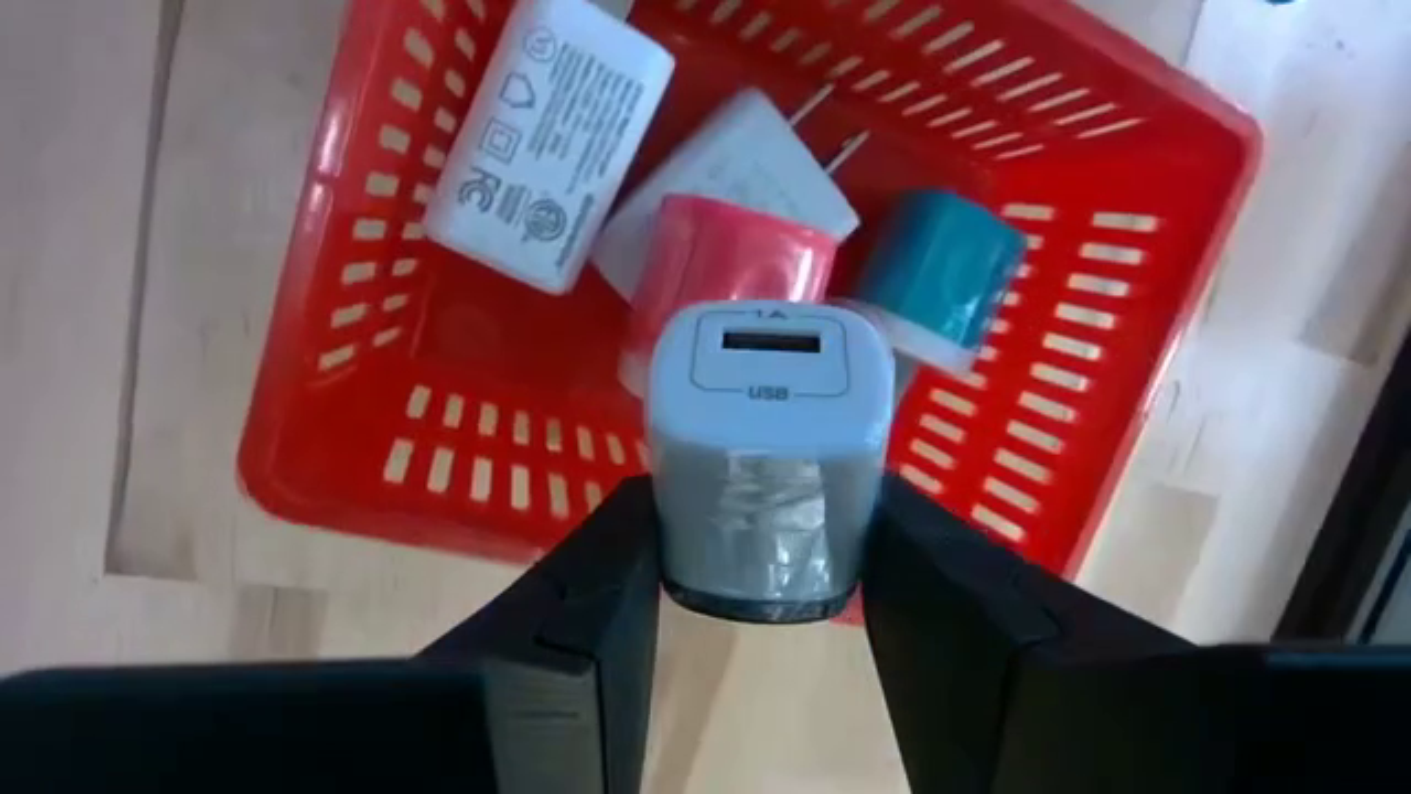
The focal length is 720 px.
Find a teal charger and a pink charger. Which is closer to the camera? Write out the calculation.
Teal charger: pixel (944, 263), depth ~ 15.4 cm
Pink charger: pixel (739, 279), depth ~ 12.0 cm
Compare the depths: 12.0 < 15.4
Closer to the camera: pink charger
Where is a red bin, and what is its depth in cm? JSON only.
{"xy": [1059, 331], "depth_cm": 15.9}
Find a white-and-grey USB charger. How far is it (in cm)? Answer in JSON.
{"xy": [768, 451], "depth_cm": 8.2}
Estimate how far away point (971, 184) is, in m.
0.177
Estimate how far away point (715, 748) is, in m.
0.211
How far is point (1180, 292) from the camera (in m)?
0.139
